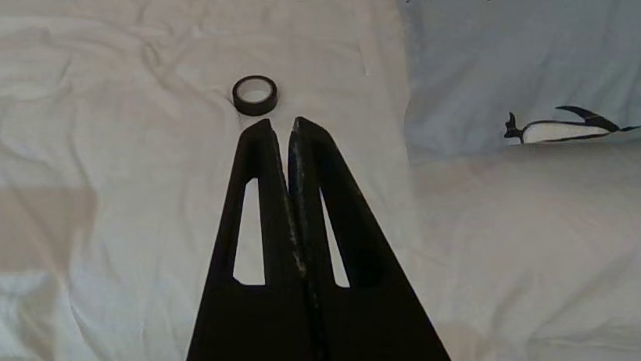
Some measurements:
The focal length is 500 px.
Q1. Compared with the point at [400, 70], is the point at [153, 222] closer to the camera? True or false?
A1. true

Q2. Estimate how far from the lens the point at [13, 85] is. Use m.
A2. approx. 0.60 m

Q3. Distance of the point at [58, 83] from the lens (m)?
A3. approx. 0.61 m

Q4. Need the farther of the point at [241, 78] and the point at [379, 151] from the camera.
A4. the point at [241, 78]

